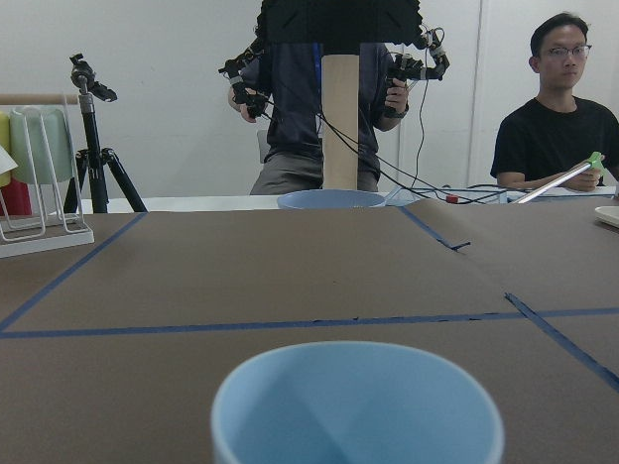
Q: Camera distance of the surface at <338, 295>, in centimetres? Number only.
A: 39.6
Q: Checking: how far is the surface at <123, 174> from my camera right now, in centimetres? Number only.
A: 88.0
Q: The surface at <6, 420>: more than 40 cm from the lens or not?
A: No.
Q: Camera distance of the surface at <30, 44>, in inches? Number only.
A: 91.3
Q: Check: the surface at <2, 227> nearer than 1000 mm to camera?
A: Yes.
